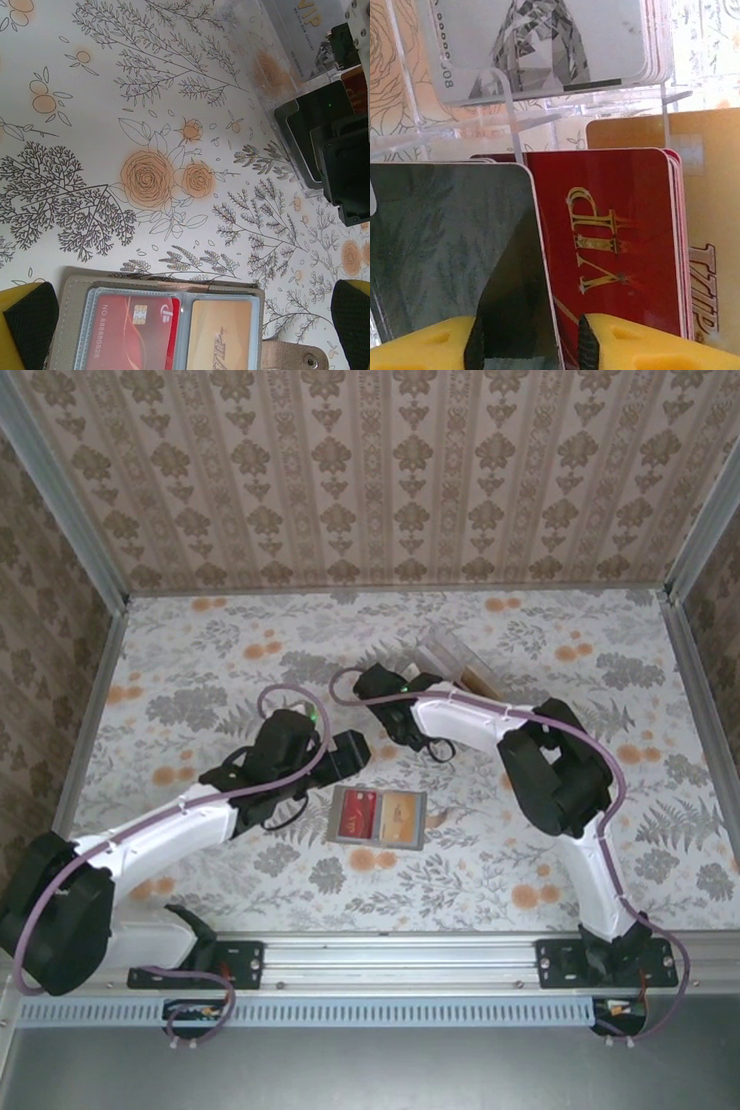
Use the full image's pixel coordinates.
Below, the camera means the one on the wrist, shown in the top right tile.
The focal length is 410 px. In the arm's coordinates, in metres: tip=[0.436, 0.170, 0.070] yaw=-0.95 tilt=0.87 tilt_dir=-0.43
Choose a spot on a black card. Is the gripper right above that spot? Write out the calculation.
Black card: pixel (440, 241)
Going straight down, the gripper lands at: (532, 333)
Offset right in the picture ≈ -0.014 m
Offset up in the picture ≈ 0.022 m
Picture right, in the arm's axes = (cos(yaw), sin(yaw)) = (cos(-0.95), sin(-0.95)) = (0.582, -0.813)
Picture up, in the arm's axes = (-sin(yaw), cos(yaw)) = (0.813, 0.582)
Move = offset right × picture right + offset up × picture up = -0.014 × (0.582, -0.813) + 0.022 × (0.813, 0.582) = (0.010, 0.024) m
New position = tip + move = (0.436, 0.170) + (0.010, 0.024) = (0.446, 0.194) m
Distance to move = √(0.010² + 0.024²) = 0.026 m
Lined up (within 0.02 m)? 0.026 ≥ 0.02, so no
